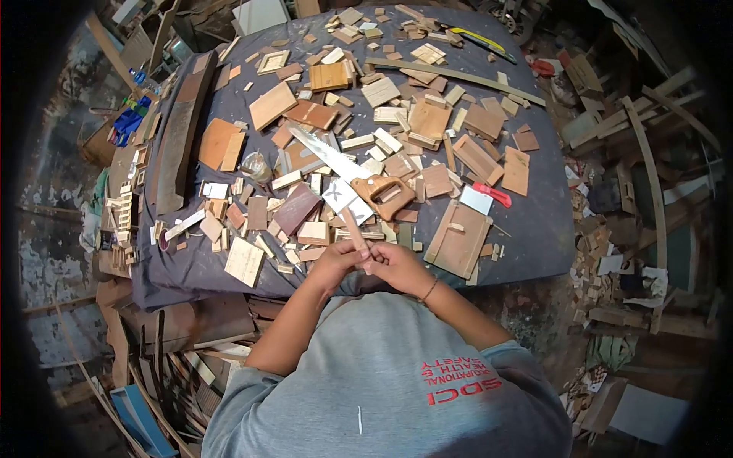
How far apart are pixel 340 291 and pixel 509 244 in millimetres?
492

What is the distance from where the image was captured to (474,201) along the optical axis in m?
0.595

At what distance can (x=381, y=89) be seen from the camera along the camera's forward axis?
1.975 ft

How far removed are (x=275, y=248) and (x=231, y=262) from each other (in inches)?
6.12

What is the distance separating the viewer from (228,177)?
2.099 feet

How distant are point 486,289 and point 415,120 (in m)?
1.101

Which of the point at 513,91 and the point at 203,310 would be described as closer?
the point at 513,91

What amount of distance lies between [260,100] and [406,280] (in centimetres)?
74.9

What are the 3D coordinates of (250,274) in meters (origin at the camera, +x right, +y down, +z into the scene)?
(-0.345, 0.111, 0.592)

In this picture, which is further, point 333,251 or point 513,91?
point 513,91

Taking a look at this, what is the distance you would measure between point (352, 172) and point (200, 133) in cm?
65.4

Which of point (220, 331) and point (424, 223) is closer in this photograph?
point (424, 223)

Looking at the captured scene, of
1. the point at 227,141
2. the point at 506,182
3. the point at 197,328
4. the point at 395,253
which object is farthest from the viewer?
the point at 197,328

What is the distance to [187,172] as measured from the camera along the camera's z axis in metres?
0.640

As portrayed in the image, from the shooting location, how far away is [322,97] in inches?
24.62

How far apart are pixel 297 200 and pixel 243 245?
0.710ft

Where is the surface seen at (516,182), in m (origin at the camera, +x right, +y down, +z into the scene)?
(0.418, -0.153, 0.586)

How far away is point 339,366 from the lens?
0.794ft

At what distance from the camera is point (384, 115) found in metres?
0.618

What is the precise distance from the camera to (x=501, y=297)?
1.304 m

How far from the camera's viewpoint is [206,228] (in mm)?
611

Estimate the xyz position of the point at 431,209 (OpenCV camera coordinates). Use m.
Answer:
(0.153, -0.067, 0.611)

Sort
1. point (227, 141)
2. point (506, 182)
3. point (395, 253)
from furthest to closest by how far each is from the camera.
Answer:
point (227, 141) → point (506, 182) → point (395, 253)
